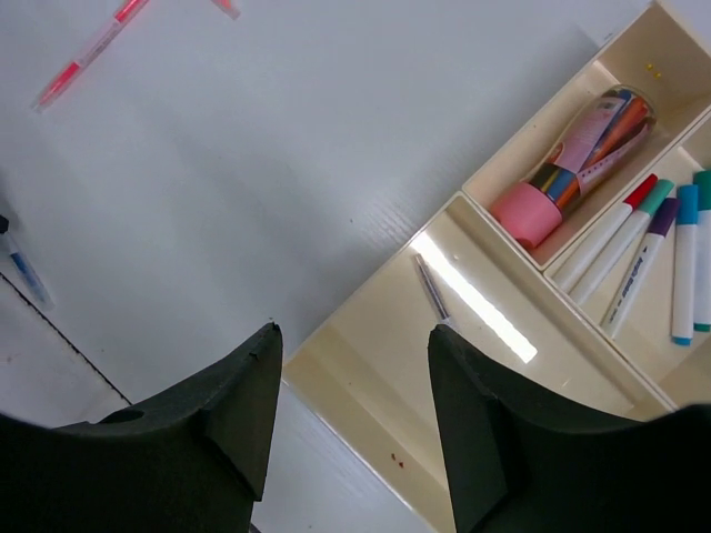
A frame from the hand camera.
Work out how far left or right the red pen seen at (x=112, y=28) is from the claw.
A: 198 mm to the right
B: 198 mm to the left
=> B
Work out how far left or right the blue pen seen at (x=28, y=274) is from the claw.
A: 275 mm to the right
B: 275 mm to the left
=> B
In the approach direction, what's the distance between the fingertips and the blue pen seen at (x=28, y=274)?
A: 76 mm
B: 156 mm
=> B
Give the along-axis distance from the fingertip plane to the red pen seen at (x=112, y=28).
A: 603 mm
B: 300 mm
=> B
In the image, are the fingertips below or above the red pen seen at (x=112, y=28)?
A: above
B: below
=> B
